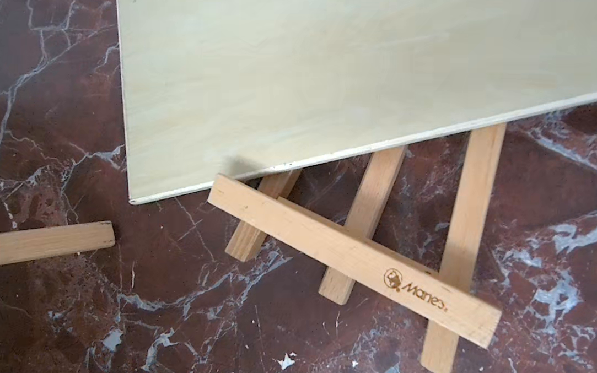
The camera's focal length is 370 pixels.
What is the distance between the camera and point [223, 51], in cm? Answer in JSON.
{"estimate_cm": 29}
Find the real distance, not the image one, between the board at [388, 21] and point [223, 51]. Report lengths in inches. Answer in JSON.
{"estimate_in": 5}
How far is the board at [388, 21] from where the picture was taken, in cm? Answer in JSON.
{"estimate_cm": 24}
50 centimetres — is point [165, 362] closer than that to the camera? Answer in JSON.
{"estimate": true}
